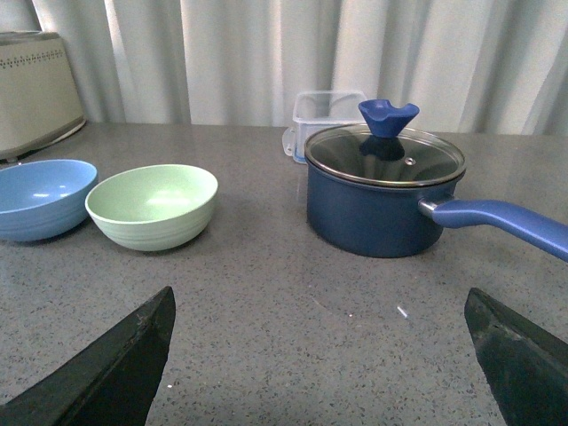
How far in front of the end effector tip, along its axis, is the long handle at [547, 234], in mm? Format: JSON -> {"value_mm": 127}
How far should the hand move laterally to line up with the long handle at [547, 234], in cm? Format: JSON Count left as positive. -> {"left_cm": -17}
